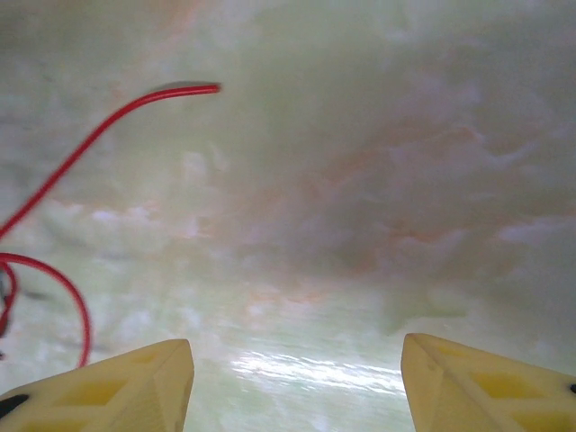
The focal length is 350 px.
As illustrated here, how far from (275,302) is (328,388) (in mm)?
38

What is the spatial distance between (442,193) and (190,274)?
108 millimetres

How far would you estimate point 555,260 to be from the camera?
4.16 inches

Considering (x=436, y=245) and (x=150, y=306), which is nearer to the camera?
(x=436, y=245)

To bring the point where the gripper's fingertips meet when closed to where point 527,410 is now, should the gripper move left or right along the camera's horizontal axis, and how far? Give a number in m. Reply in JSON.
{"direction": "right", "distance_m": 0.038}

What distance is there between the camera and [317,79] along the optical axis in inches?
5.10

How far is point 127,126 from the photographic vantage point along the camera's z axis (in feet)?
0.538

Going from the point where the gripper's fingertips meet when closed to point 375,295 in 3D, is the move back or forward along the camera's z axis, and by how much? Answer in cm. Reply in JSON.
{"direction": "forward", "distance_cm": 3.3}

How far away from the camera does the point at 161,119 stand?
0.513 feet

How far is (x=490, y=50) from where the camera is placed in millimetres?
109

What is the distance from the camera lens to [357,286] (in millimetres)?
128

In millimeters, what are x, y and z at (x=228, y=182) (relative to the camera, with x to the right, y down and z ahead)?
(-26, -14, 146)

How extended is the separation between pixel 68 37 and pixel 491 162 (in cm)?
20.0

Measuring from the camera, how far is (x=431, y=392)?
0.248ft

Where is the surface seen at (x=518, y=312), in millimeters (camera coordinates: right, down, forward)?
(72, 30, 110)

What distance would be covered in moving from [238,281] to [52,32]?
0.528ft

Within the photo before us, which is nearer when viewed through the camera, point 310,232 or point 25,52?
point 310,232

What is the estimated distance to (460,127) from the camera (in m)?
0.113

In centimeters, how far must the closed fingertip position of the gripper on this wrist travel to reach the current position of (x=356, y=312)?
4.3

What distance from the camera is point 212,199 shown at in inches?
5.86

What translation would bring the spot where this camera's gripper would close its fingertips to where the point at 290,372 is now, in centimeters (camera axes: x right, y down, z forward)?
(-0.2, 2.6, 4.7)

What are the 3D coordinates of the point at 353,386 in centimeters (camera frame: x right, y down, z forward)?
(2.4, 6.4, 13.1)

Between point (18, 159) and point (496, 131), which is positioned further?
point (18, 159)

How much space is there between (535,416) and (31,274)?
23.2 cm

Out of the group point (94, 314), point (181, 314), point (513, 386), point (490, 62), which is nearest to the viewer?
point (513, 386)

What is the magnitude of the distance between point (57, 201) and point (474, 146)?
19.7cm

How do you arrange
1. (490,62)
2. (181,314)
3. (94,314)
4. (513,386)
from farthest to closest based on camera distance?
(94,314), (181,314), (490,62), (513,386)
